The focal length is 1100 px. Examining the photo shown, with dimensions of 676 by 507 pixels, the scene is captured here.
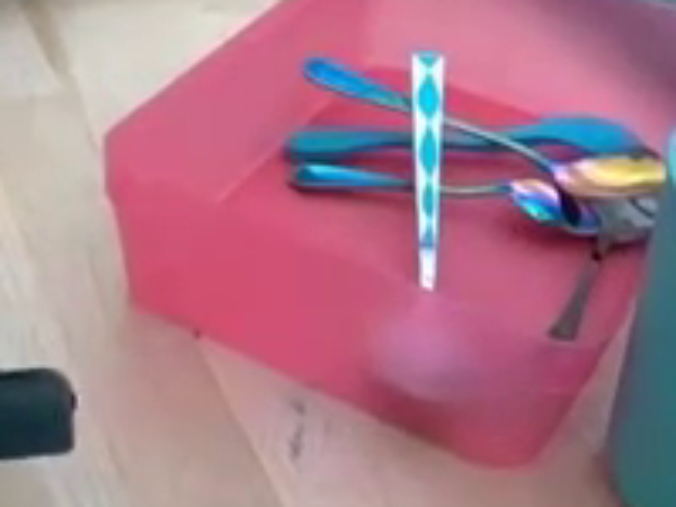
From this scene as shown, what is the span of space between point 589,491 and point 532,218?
0.477 feet

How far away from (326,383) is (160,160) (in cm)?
11.4

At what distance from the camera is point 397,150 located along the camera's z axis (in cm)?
52.1

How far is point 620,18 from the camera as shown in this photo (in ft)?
1.719

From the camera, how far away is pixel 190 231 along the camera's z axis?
1.264 feet

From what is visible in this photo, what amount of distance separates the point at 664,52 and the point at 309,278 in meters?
0.232

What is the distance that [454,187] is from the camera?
1.690 ft

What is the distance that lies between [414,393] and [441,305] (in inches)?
1.56

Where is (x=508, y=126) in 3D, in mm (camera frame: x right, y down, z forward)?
(79, -59, 551)

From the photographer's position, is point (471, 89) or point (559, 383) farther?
point (471, 89)

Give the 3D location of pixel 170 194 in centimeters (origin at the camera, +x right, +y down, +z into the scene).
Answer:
(-5.9, -2.0, 38.0)

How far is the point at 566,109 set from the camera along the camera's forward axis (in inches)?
21.66

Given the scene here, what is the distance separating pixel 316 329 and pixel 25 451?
142 mm

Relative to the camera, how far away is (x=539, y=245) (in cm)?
48.9

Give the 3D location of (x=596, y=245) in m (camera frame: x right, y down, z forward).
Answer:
(0.108, -0.002, 0.488)

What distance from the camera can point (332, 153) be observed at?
517 mm

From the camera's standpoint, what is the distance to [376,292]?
361 millimetres

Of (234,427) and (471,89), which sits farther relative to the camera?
(471,89)

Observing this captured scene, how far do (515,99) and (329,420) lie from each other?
0.230 meters

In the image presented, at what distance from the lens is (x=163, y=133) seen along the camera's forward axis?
43.0 centimetres
